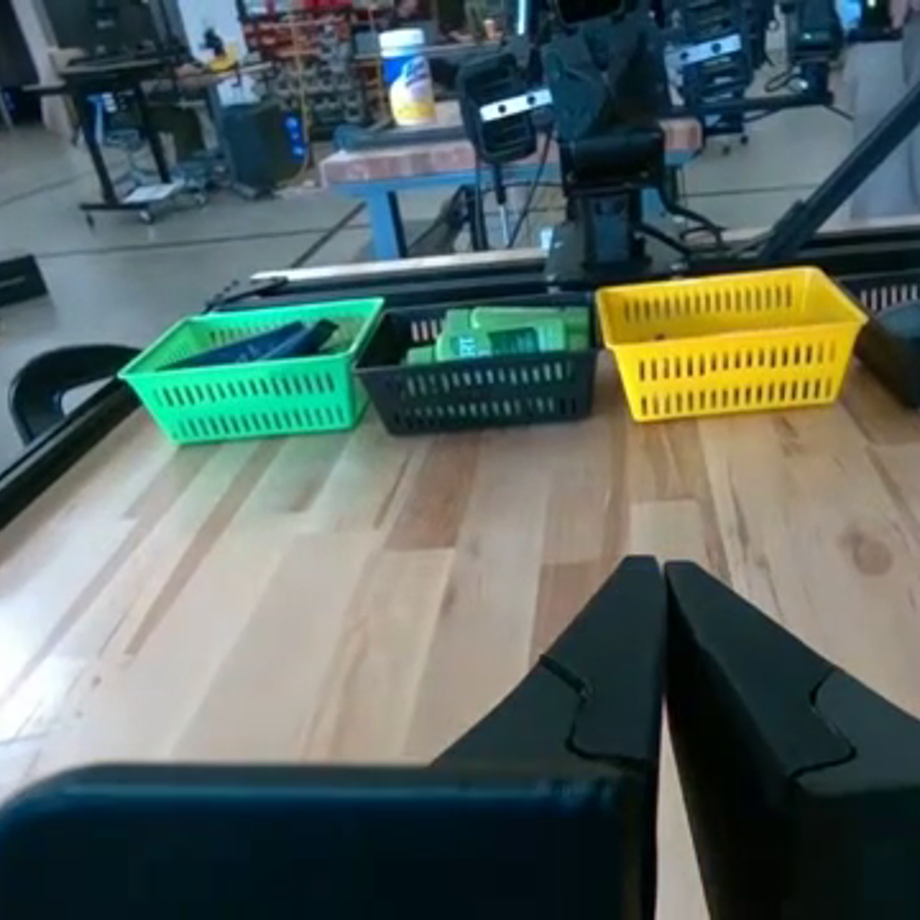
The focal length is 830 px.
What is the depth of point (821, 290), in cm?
54.6
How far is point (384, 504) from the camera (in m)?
0.462
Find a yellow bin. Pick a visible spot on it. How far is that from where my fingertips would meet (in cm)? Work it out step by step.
Where the fingertips would meet: at (660, 612), depth: about 11.0 cm
Yellow bin: at (734, 343), depth: about 48.2 cm
Ahead = object depth - fingertip depth = 48.2 - 11.0 = 37.2 cm
Right of the fingertips: about 7.8 cm
Down from the fingertips: about -9.1 cm
Straight-line distance = sqrt(ahead^2 + right^2 + down^2) = sqrt(37.2^2 + 7.8^2 + (-9.1)^2) = 39.1 cm
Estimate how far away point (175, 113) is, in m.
4.519
